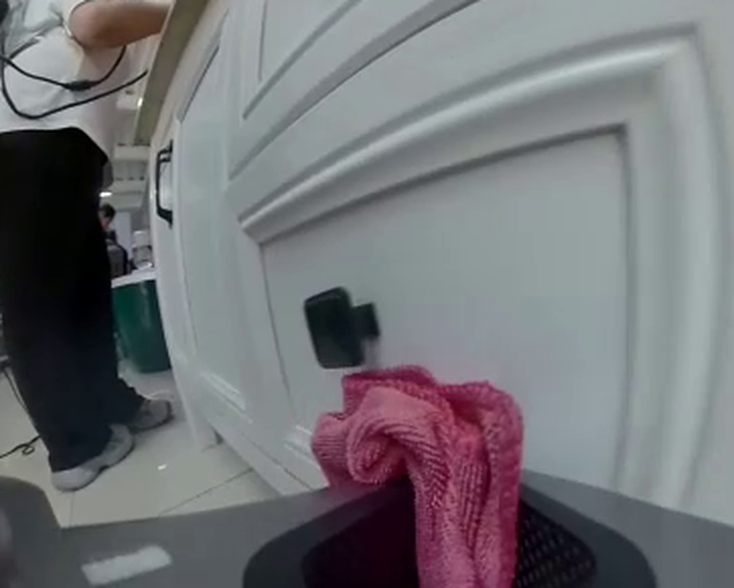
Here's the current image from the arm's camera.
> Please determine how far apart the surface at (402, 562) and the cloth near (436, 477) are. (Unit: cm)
about 3.3 centimeters
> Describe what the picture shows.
A pink cloth is held in front of white panelled cabinets, with a person in a white top and black trousers standing on the left and a green bin behind them.
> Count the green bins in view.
One green bin.
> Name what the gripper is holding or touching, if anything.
A pink cloth.
